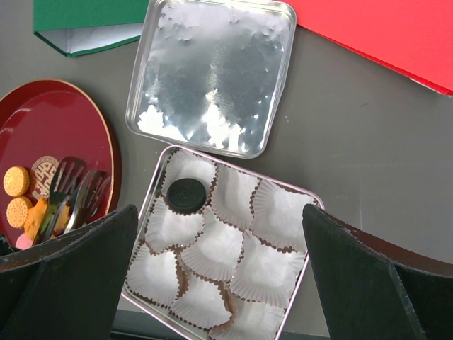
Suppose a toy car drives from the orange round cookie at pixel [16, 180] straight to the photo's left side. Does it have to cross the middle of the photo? No.
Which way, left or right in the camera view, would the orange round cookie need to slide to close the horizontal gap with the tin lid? Right.
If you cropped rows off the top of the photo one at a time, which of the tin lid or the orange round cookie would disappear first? The tin lid.
